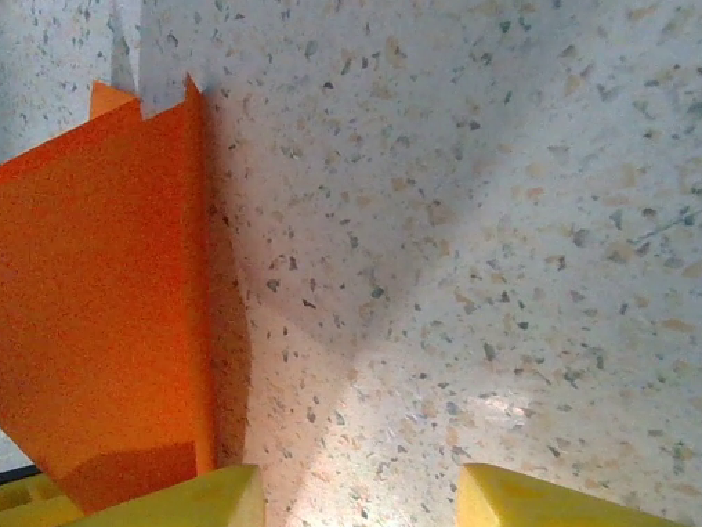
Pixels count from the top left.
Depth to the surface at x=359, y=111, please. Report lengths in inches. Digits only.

4.2

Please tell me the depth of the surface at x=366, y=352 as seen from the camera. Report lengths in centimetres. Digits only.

11.9

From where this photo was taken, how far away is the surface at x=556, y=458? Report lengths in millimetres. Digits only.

95

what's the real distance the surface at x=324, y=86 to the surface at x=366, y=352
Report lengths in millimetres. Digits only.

56

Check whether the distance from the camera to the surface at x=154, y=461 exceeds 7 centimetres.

Yes.

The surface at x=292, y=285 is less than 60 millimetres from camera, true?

No.

